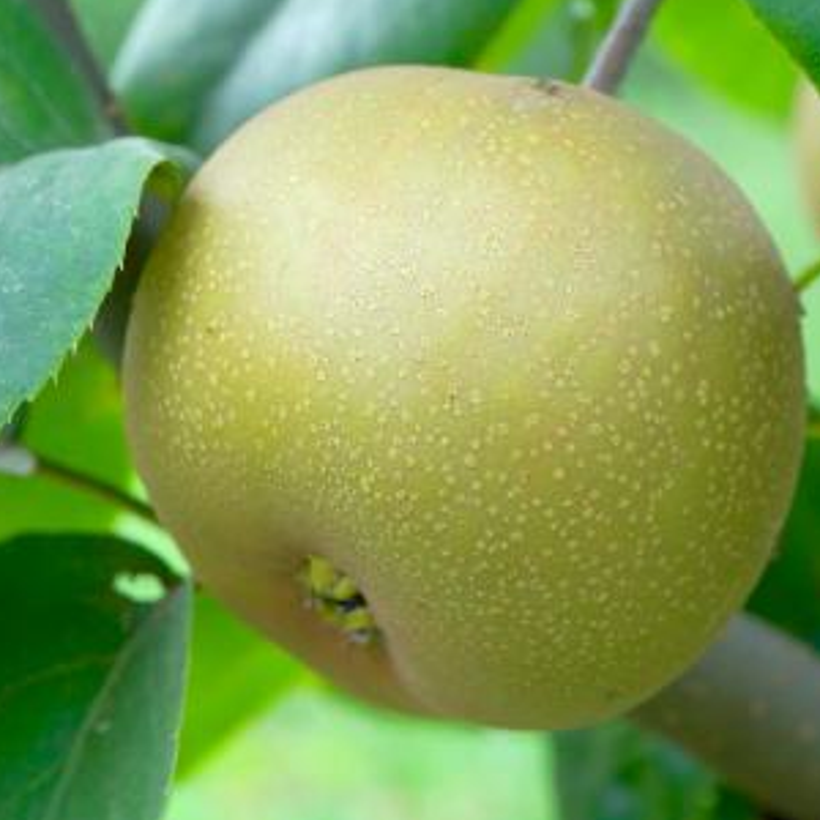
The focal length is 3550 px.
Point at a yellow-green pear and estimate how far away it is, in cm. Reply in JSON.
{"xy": [468, 392], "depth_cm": 39.6}
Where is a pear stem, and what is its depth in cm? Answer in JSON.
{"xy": [640, 9], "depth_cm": 46.0}
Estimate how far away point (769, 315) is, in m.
0.415
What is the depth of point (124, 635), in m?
0.462
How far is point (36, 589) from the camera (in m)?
0.474
